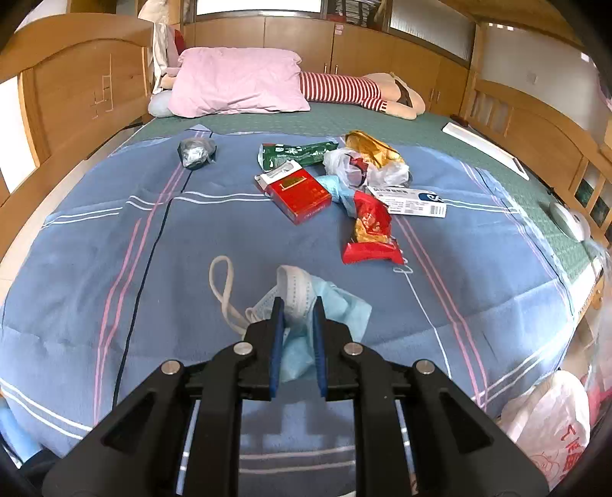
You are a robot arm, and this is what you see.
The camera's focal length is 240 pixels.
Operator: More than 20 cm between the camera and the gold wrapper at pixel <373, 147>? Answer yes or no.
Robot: yes
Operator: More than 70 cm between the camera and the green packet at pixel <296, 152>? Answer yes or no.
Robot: no
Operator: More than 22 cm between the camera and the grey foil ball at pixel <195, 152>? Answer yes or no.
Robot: yes
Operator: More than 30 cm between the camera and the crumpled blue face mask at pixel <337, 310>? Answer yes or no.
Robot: no
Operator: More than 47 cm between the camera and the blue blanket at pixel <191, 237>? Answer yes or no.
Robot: no
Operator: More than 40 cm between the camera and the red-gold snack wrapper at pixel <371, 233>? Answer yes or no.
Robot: no
